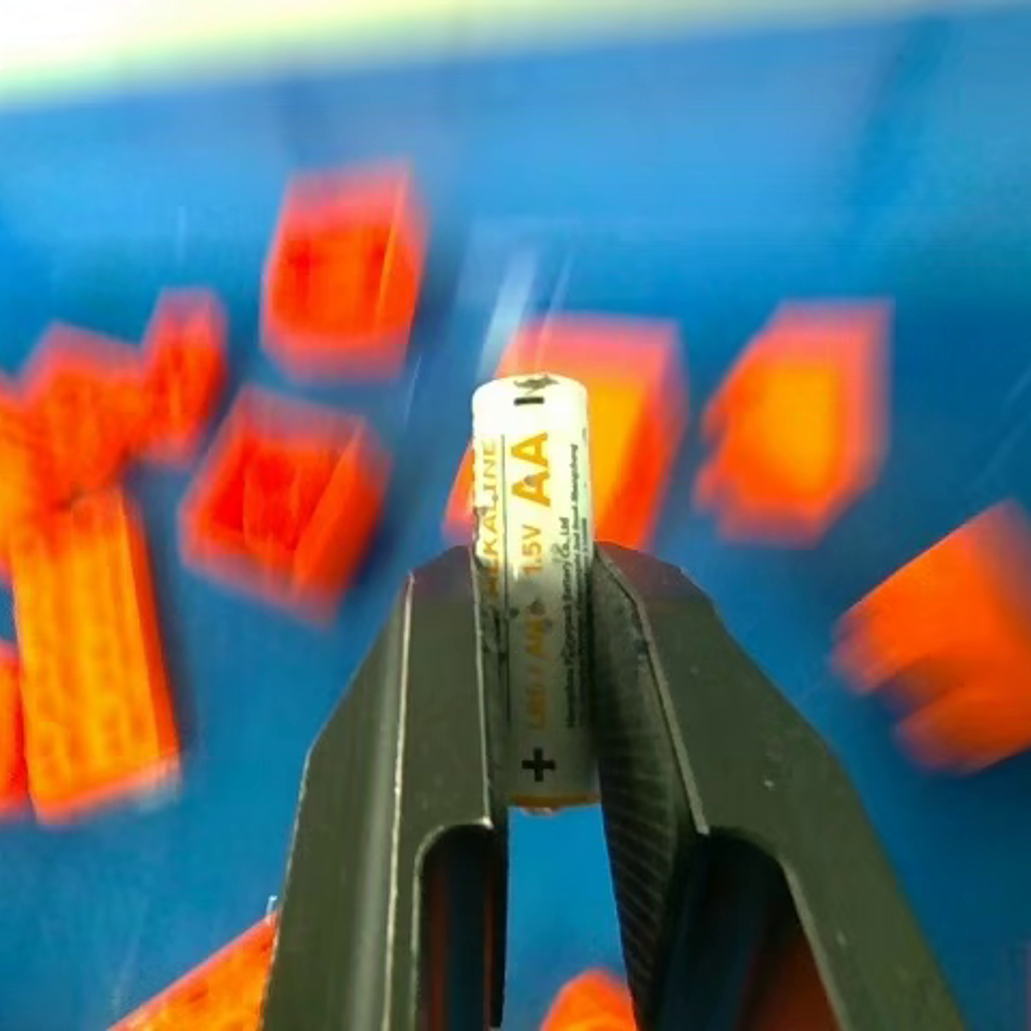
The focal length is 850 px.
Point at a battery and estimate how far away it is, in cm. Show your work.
Location: (531, 445)
Opposite edges: (529, 377), (539, 808)
Apparent size = √((539 − 529)² + (808 − 377)²) = 431 px
True size ≈ 4.6 cm
Distance from the camera = focal length × true size / apparent size = 850 × 4.6 / 431 = 9.1 cm
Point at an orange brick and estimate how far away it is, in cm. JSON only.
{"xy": [222, 993], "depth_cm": 14.6}
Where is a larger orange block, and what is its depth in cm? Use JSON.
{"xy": [102, 746], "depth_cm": 17.4}
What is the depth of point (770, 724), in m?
0.065
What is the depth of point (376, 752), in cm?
6.5
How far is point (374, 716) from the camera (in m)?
0.068
